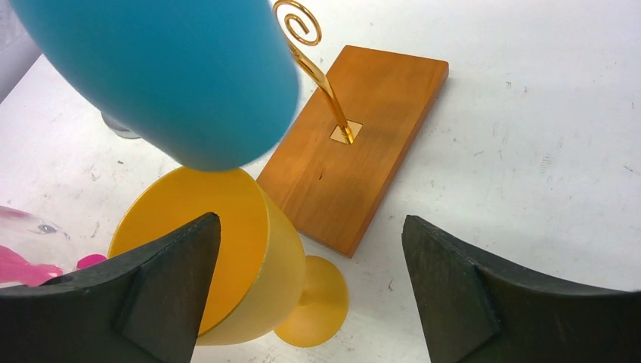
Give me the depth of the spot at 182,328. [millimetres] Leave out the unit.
106

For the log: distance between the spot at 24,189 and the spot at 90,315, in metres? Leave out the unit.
0.563

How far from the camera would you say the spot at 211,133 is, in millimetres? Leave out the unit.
121

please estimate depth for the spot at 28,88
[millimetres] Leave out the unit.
605

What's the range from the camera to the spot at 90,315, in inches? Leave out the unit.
2.5

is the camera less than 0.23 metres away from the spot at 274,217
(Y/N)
Y.

